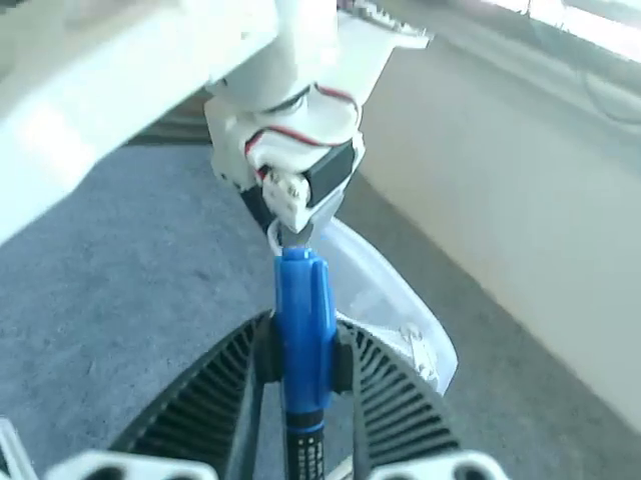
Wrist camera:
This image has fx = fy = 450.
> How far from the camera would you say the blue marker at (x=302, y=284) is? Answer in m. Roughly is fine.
approximately 0.12 meters
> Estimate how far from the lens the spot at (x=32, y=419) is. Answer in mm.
approximately 313 millimeters
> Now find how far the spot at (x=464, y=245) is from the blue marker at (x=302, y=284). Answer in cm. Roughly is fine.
approximately 52 centimeters
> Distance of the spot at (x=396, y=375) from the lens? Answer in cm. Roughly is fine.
approximately 10 centimeters
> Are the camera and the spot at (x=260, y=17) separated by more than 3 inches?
yes
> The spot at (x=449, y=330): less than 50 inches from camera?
yes
